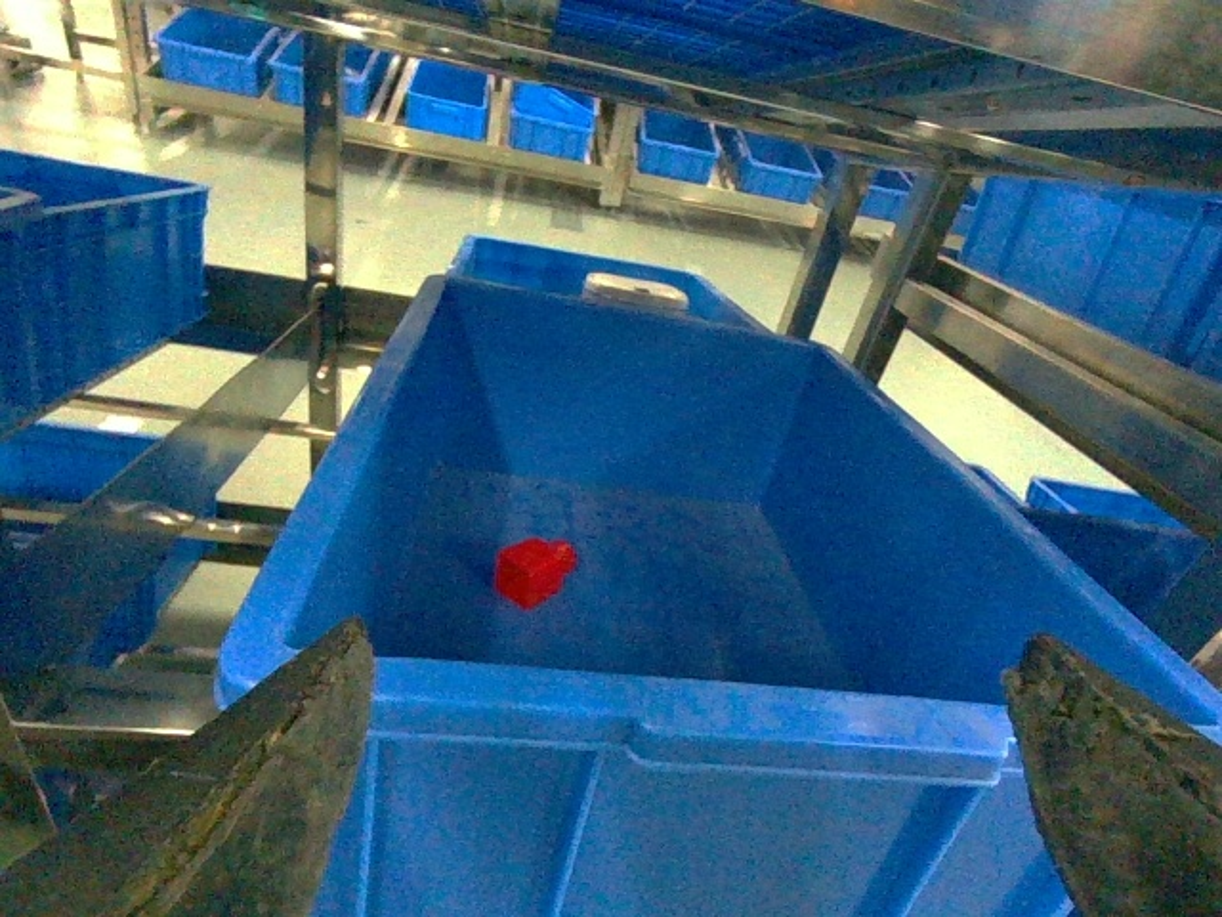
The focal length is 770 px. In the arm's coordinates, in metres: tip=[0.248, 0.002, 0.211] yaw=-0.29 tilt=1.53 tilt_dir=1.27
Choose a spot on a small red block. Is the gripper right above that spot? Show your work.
Small red block: at (537, 570)
Where the gripper would land: below the image
Error right in the image ≈ -0.020 m
Error up in the image ≈ 0.330 m
Image right, in the arm's axes = (cos(yaw), sin(yaw)) = (cos(-0.29), sin(-0.29)) = (0.958, -0.286)
Image up, in the arm's axes = (-sin(yaw), cos(yaw)) = (0.286, 0.958)
Move = error right * image right + error up * image up = -0.020 * (0.958, -0.286) + 0.330 * (0.286, 0.958) = (0.075, 0.322) m
Target = tip + move = (0.248, 0.002) + (0.075, 0.322) = (0.323, 0.324) m
Length of the move = sqrt(0.075^2 + 0.322^2) = 0.331 m
Lined up (within 0.02 m)? 0.331 >= 0.02, so no
